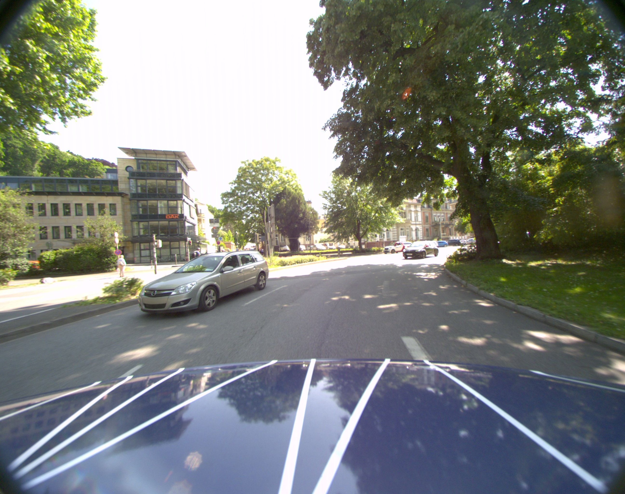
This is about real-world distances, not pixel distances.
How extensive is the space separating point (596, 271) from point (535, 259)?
4095 millimetres

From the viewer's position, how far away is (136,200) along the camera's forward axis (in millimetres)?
33850

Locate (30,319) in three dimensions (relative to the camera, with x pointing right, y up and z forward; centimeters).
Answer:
(-725, -180, 562)

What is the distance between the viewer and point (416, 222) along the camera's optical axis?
6056 cm

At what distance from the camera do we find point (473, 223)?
37.5ft

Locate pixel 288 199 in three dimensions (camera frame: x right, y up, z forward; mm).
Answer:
(-4458, 8892, 39306)

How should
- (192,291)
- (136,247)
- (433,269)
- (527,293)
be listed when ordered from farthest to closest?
(136,247)
(433,269)
(527,293)
(192,291)

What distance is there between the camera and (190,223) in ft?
128

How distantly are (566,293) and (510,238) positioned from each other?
12.2 meters

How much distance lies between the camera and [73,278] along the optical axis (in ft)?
62.9

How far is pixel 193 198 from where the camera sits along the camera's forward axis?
137ft

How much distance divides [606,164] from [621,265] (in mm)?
3676

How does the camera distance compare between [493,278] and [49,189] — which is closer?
[493,278]

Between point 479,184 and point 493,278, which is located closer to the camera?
point 493,278

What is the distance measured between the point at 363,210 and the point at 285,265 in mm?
19549

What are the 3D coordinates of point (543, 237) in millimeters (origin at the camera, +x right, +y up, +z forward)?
(10163, 508, 9706)

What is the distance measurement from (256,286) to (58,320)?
487 centimetres

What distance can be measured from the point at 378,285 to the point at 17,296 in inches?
620

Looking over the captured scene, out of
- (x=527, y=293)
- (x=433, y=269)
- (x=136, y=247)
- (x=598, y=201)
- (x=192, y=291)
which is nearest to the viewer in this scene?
(x=192, y=291)

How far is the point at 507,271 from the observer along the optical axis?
29.4 ft

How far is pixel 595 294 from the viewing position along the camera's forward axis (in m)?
5.23

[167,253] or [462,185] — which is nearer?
[462,185]

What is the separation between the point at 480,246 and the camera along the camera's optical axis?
36.6 feet
